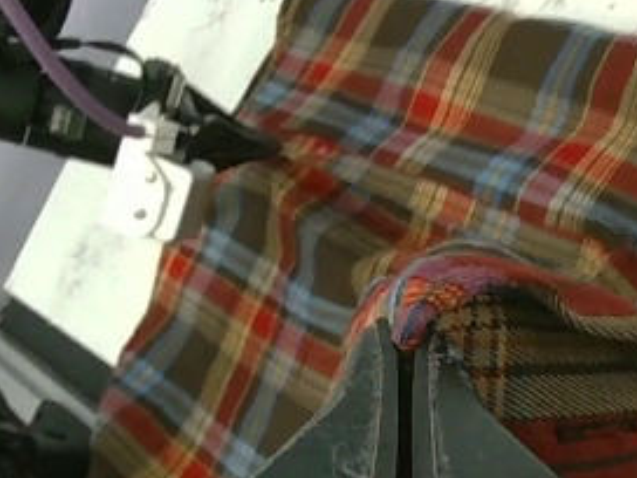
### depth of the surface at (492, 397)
It's roughly 0.133 meters from the lens.

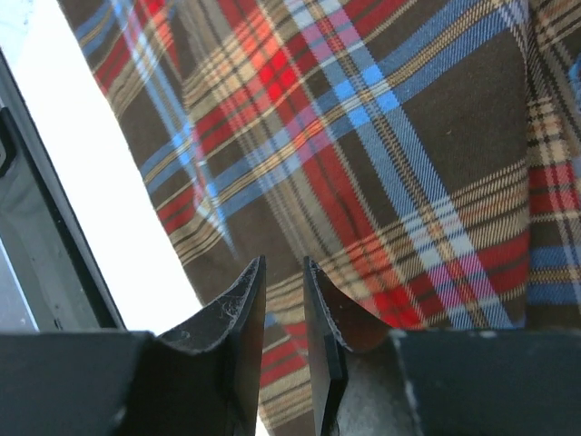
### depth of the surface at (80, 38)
It's roughly 0.258 meters from the lens.

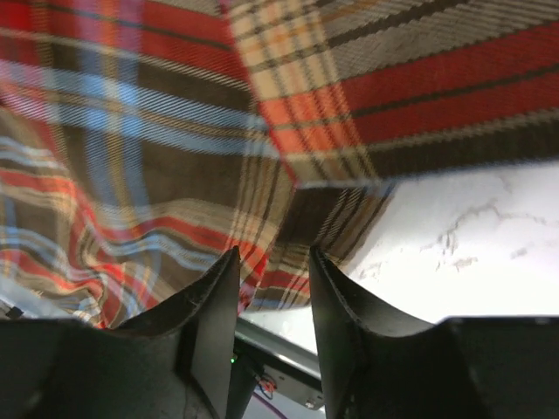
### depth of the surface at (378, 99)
It's roughly 0.079 meters from the lens.

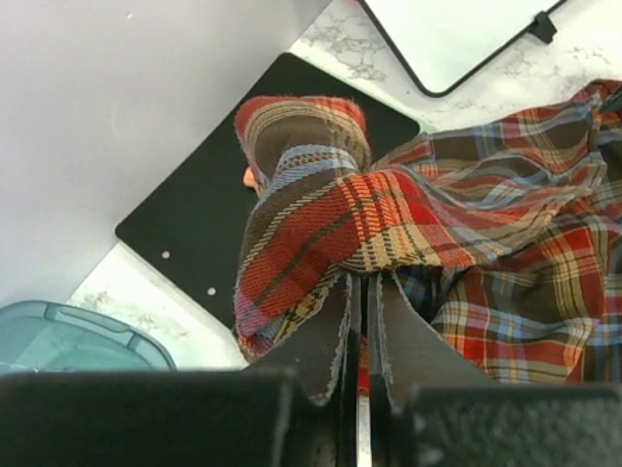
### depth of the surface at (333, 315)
It's roughly 0.104 meters from the lens.

